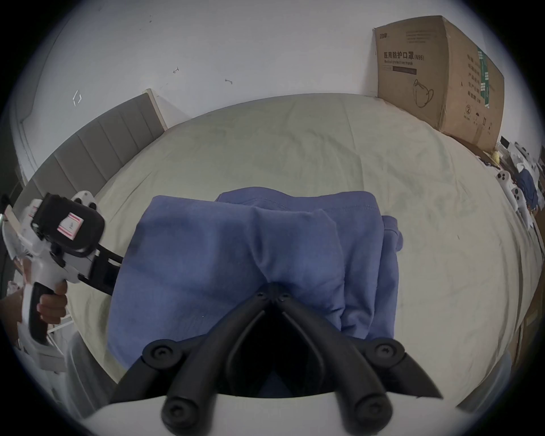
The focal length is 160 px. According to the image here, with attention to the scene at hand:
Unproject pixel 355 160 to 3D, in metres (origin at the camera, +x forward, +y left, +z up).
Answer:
(0.209, -0.123, 0.086)

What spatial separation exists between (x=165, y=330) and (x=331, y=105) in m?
0.687

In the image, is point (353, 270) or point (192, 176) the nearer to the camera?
point (353, 270)

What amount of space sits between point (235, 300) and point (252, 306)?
0.108 feet

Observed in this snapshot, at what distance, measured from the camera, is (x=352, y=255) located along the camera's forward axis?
105 mm

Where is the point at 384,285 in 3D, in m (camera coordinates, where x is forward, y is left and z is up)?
(0.092, -0.081, -0.048)

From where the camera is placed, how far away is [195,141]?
41.3 cm

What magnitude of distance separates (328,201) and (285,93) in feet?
3.242

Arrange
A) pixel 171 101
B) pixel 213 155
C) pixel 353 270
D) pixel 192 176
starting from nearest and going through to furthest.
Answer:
pixel 353 270
pixel 192 176
pixel 213 155
pixel 171 101

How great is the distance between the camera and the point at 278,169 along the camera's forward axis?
22.1 cm

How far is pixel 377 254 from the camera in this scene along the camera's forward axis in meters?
0.099

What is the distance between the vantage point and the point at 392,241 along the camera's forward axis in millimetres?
104

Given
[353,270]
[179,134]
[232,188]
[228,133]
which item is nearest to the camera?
[353,270]

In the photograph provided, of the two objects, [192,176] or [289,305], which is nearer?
[289,305]

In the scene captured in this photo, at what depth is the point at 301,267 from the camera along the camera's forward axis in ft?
0.322

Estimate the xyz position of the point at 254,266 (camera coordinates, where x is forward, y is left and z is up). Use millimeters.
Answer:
(110, 12, -34)

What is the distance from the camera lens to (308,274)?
0.314 ft

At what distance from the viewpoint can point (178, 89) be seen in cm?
75.0

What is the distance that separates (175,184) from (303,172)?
0.730 ft

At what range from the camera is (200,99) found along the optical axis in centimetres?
82.4

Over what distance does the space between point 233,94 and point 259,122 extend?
2.244 feet

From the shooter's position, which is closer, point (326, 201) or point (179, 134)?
point (326, 201)

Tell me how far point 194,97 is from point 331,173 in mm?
1146
